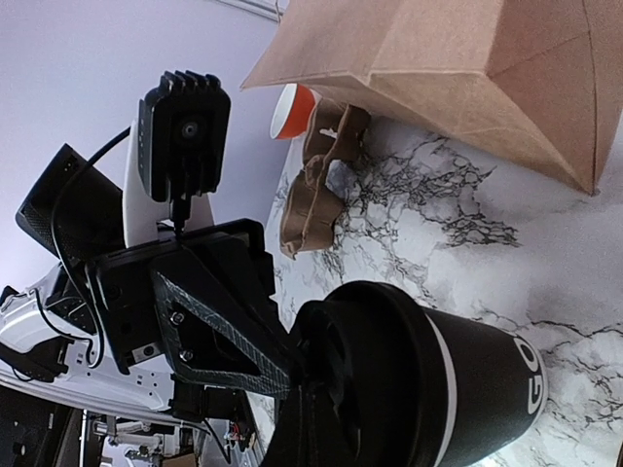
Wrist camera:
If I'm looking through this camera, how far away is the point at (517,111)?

84 mm

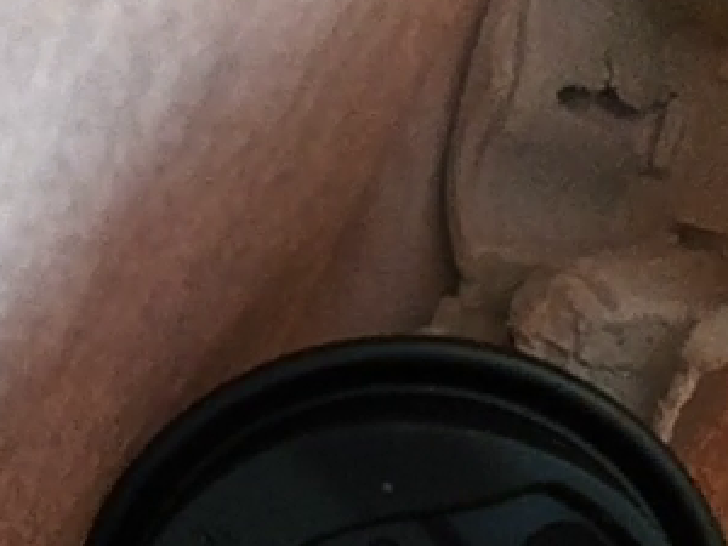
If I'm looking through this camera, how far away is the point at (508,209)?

171 mm

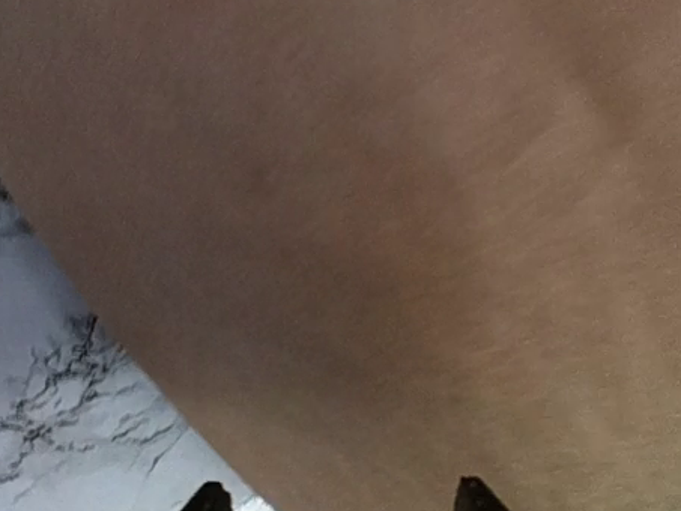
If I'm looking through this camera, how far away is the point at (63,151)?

146 mm

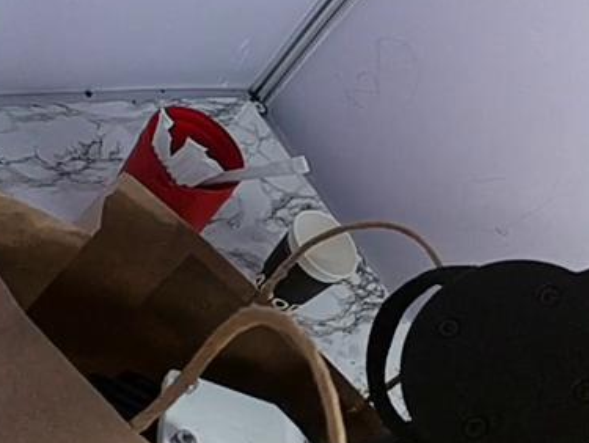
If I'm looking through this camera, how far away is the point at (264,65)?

895 mm

